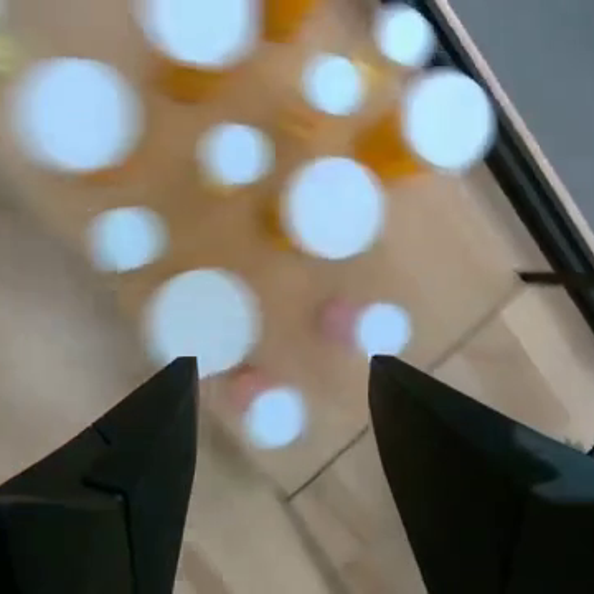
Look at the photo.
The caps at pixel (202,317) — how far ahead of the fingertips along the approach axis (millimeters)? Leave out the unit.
104
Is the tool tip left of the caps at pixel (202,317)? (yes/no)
no
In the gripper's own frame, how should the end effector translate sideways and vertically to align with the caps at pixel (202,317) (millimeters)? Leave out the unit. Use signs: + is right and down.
[-30, 29]
